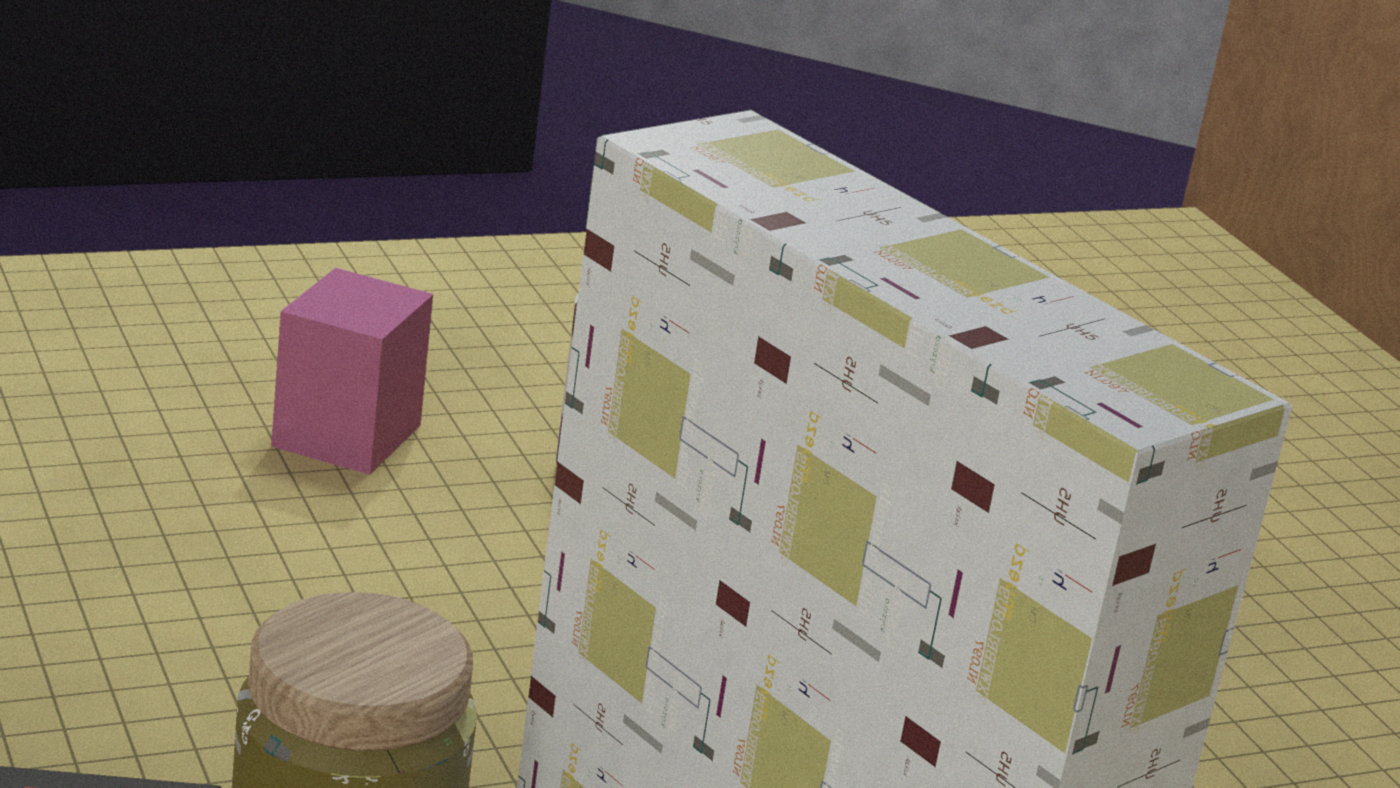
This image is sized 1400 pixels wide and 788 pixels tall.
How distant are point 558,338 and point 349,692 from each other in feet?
1.702

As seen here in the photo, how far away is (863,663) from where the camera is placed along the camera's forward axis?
2.120ft

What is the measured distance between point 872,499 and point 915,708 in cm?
5.2

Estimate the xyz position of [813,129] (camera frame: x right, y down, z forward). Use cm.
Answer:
(17.4, -40.7, 405.7)

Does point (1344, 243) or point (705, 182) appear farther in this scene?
point (1344, 243)

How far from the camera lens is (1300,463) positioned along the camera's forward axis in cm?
120.9

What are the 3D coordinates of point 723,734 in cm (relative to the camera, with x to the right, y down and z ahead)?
(0.6, 9.0, 69.6)

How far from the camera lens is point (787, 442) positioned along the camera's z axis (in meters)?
0.652

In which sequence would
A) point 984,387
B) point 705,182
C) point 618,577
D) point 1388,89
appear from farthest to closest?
point 1388,89
point 618,577
point 705,182
point 984,387

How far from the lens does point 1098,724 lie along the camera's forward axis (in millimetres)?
601

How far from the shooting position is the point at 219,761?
2.931 feet

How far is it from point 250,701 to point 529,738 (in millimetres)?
84

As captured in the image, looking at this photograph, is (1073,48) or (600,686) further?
(1073,48)

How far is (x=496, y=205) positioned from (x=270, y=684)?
2.933 metres

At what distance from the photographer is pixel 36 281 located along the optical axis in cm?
120.2

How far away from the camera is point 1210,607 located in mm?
611

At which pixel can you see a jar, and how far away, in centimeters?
(356, 698), 71.3 centimeters

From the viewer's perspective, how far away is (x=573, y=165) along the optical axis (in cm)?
379.4
